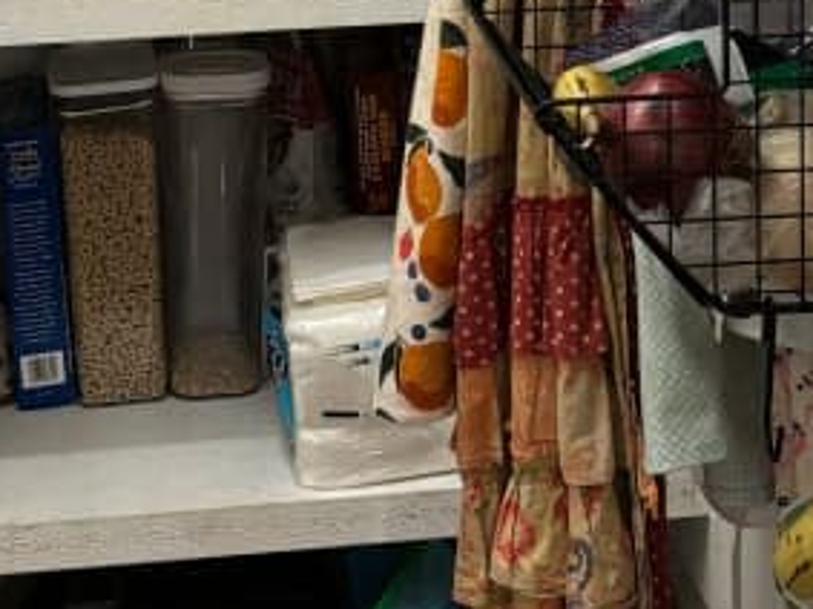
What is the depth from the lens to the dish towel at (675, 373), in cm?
158.7
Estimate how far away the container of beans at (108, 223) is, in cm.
240.2
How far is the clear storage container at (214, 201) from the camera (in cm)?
244.3
